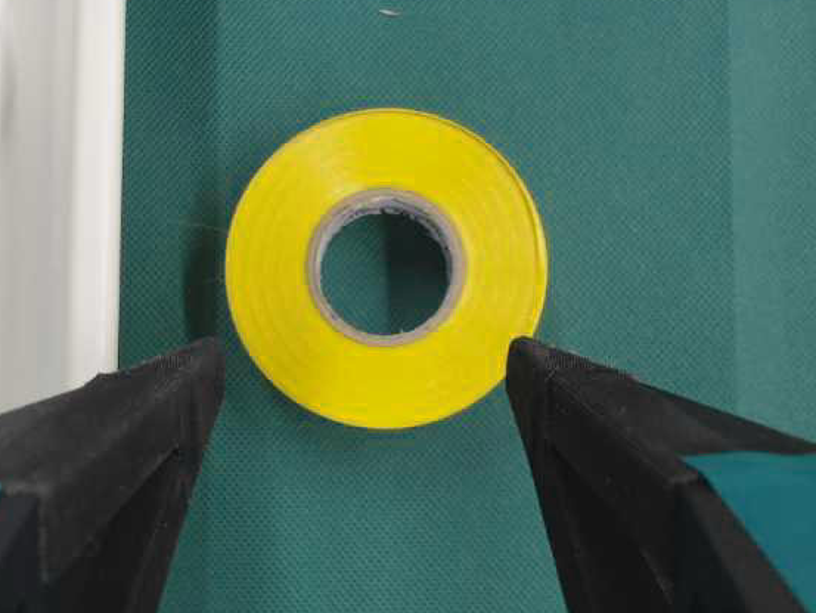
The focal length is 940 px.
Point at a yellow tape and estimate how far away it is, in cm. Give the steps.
Location: (354, 161)
Edge pixels: (226, 268), (545, 268)
Apparent span = 545 - 226 = 319 px
Real span: about 7.2 cm
Depth = focal length * real span / apparent span = 940 * 7.2 / 319 = 21.2 cm
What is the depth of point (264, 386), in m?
0.230
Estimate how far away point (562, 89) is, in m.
0.235
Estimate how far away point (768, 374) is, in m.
0.228
